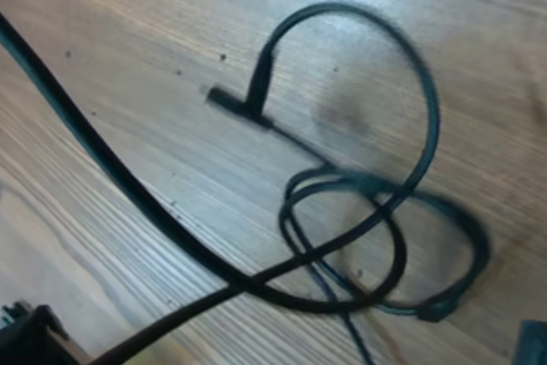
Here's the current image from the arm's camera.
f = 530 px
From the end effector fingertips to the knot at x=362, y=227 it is 25.4 cm.
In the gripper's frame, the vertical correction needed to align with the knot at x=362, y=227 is 11.6 cm down.
